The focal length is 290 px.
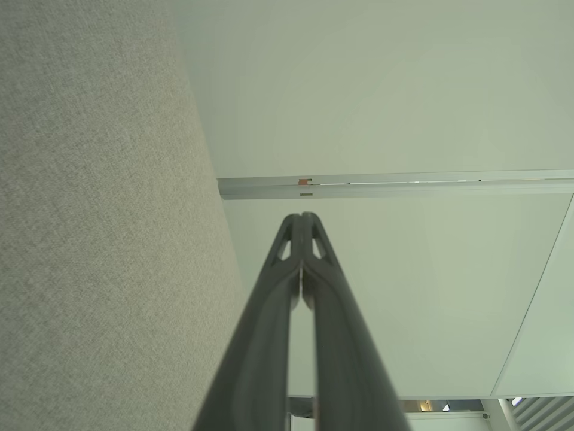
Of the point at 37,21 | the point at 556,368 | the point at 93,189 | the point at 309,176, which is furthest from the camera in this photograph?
the point at 556,368

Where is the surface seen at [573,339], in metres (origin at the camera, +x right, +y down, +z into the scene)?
(0.980, 0.426, 0.942)

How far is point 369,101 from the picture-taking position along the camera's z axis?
2.089ft

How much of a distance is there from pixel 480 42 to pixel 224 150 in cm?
60.4

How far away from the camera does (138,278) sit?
0.236 m

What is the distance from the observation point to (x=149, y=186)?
252 millimetres

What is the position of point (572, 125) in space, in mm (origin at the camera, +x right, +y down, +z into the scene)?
(636, -200, 605)

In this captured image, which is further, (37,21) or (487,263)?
(487,263)

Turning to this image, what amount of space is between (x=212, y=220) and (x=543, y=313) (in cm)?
109.6

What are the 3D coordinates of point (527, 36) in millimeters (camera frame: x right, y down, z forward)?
(471, -350, 528)

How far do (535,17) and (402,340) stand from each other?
1.027 metres

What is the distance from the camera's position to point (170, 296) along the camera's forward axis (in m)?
0.285

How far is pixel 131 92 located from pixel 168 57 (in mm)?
89

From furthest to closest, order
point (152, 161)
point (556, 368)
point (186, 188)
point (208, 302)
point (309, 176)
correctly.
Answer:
point (556, 368), point (309, 176), point (208, 302), point (186, 188), point (152, 161)

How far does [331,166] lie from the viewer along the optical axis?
74.1 centimetres

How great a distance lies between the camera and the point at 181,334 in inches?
12.06

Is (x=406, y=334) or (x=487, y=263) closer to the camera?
(x=487, y=263)

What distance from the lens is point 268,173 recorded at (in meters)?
0.774

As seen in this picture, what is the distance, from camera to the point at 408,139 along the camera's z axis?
674 mm

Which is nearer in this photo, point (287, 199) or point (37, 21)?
point (37, 21)

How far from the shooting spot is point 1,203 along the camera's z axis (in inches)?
5.27

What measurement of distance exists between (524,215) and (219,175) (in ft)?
2.693

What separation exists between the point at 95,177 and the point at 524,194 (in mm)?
896
